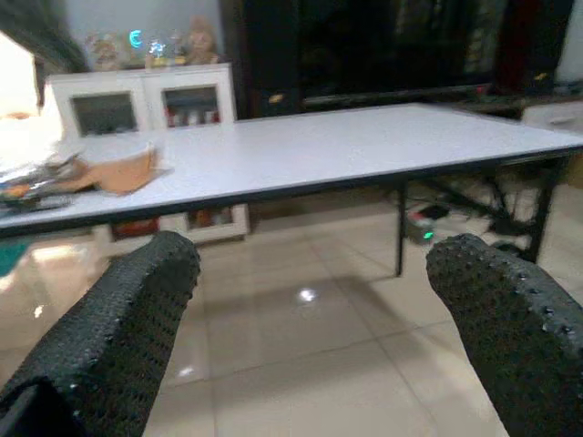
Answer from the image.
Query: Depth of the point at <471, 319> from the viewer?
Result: 8.7 centimetres from the camera.
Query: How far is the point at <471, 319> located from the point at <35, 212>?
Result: It comes to 59.0 centimetres.
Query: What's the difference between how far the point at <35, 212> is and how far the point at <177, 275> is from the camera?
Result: That's about 43.1 centimetres.
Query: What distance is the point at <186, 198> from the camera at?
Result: The camera is 53.7 centimetres from the point at <186, 198>.
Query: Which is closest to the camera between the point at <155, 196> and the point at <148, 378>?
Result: The point at <148, 378> is the nearer one.
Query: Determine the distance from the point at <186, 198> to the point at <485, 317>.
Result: I'd say 49.7 centimetres.
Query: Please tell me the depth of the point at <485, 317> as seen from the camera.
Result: 8.1 centimetres.
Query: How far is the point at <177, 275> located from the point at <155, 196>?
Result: Looks like 50.0 centimetres.
